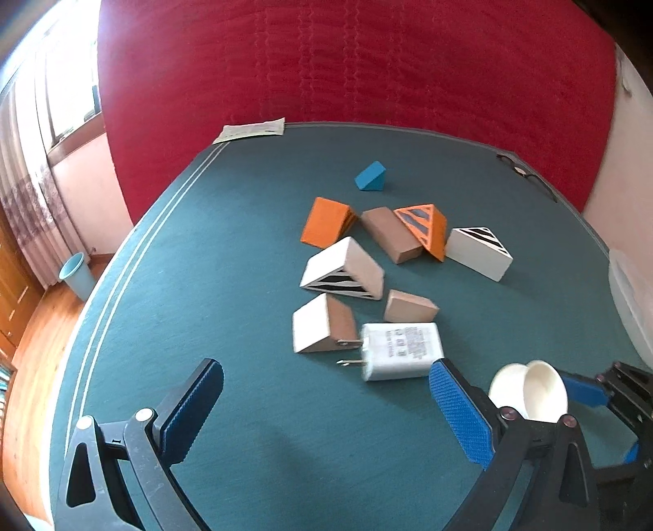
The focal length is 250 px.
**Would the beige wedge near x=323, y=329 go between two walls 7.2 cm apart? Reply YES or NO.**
YES

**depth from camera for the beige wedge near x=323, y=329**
Maybe 5.5 in.

